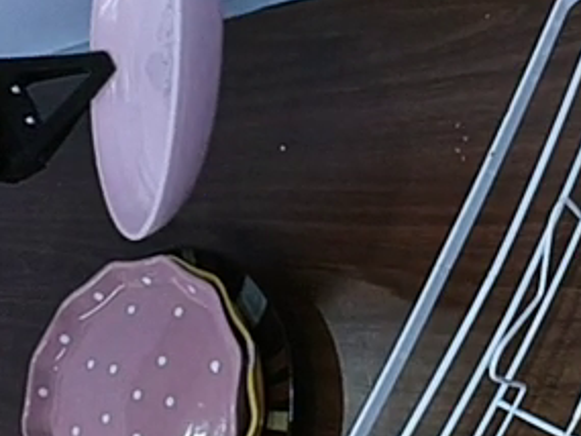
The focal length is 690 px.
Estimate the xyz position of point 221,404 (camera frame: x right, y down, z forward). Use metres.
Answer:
(-0.041, 0.110, 0.398)

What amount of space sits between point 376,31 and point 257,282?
7.81 inches

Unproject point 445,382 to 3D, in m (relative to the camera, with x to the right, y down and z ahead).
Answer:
(0.085, 0.093, 0.374)

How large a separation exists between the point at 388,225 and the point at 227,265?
110mm

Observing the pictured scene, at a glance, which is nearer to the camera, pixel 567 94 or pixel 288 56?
pixel 567 94

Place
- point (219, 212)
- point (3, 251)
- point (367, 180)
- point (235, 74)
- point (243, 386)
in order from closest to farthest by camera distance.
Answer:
point (243, 386) → point (367, 180) → point (219, 212) → point (235, 74) → point (3, 251)

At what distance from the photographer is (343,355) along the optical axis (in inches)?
16.51

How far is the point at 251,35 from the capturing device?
0.569 m

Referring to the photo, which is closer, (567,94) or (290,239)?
(567,94)

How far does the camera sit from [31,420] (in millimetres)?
463

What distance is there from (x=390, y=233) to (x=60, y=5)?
46.8 cm

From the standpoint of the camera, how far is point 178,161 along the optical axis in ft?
0.931

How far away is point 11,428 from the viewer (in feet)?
1.965

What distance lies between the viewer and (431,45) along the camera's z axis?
0.453 m

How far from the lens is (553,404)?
33.4 cm

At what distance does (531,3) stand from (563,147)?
4.23 inches

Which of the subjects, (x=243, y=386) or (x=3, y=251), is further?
(x=3, y=251)

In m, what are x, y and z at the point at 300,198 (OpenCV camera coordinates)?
(0.007, -0.013, 0.478)

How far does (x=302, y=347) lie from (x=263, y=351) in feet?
0.086

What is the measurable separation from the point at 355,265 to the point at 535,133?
0.138m

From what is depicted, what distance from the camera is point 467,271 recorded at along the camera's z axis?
0.387 metres

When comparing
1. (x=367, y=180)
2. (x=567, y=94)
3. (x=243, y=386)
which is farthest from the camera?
(x=367, y=180)

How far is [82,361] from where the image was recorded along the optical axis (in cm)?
47.7
